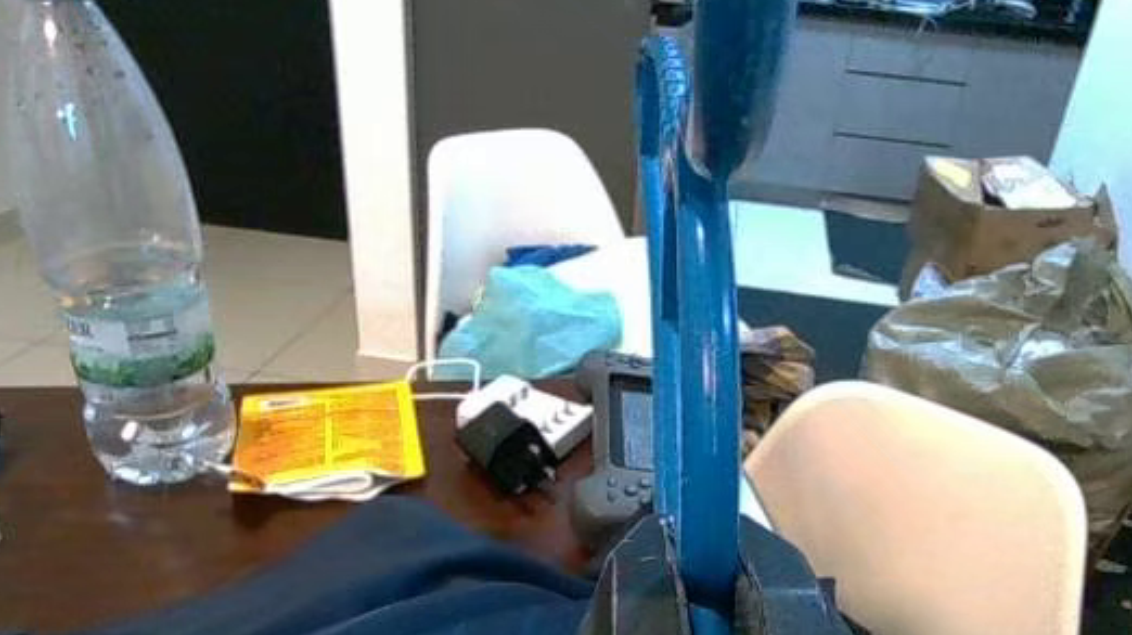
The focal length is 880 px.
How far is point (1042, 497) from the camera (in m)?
0.591
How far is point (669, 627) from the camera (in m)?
0.081
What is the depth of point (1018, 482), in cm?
60.1
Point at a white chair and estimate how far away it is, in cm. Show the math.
Location: (918, 547)
Opposite edges: (870, 634), (1071, 475)
Apparent size = sqrt((1071 - 870)^2 + (634 - 475)^2) = 256 px
Physical size ≈ 19.3 cm
Depth = focal length * physical size / apparent size = 880 * 19.3 / 256 = 66.3 cm
